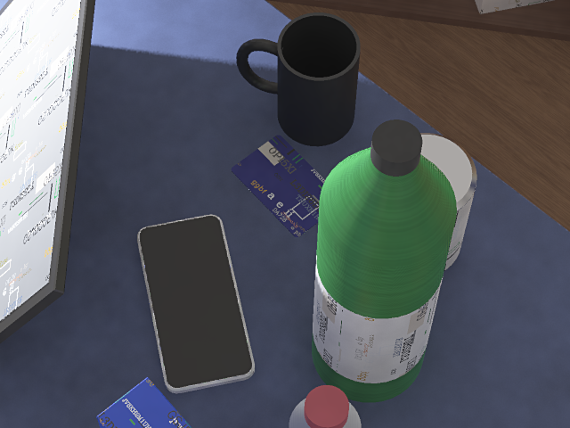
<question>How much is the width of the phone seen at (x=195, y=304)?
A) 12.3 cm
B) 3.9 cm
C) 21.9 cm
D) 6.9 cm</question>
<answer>D</answer>
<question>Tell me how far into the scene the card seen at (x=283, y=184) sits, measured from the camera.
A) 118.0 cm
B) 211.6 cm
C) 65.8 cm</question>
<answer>A</answer>
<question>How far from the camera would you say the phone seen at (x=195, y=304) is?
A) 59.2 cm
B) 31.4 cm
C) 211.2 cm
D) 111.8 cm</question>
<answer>D</answer>
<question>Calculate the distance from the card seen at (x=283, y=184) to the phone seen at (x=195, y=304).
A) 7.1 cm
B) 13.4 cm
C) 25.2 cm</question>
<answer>B</answer>
